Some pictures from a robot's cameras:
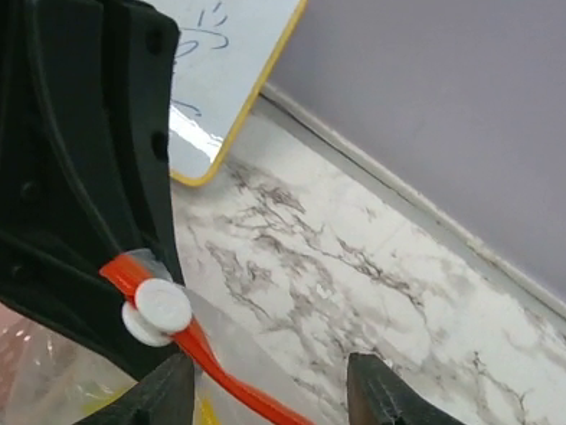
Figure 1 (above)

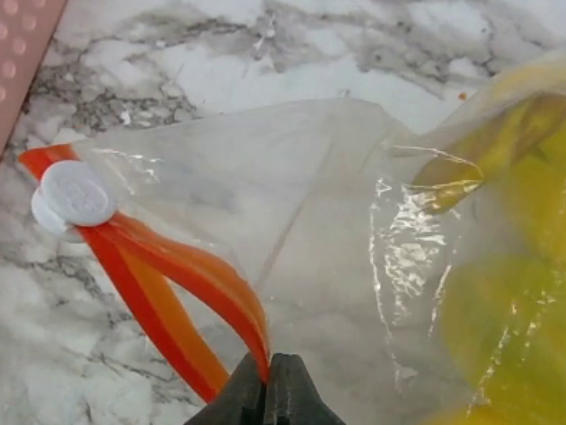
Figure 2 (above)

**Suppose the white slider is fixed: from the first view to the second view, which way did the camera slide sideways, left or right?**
right

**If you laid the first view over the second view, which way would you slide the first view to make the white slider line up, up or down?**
up

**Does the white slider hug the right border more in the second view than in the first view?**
no

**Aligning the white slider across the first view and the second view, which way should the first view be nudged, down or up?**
up

